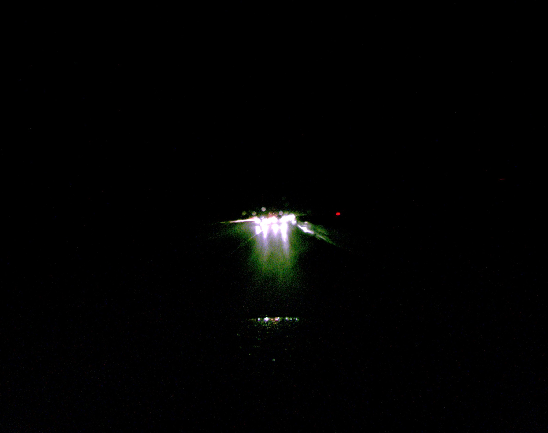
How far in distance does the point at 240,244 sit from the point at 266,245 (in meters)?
1.85

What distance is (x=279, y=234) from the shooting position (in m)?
17.6

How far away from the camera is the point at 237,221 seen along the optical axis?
54.2 m

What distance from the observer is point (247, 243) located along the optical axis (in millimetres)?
12175

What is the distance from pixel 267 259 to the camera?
24.6ft

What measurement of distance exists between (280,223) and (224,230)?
2011cm

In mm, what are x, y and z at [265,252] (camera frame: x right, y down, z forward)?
(-474, 1590, 9097)

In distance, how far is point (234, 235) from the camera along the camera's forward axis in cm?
1741

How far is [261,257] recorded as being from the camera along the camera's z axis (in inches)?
316

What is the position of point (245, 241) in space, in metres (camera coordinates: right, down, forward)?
(-2.04, 1.56, 13.41)

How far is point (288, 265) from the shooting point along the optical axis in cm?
106

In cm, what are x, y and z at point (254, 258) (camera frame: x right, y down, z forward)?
(-83, 162, 777)

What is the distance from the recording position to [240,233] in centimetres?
2030

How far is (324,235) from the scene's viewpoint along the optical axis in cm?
1309
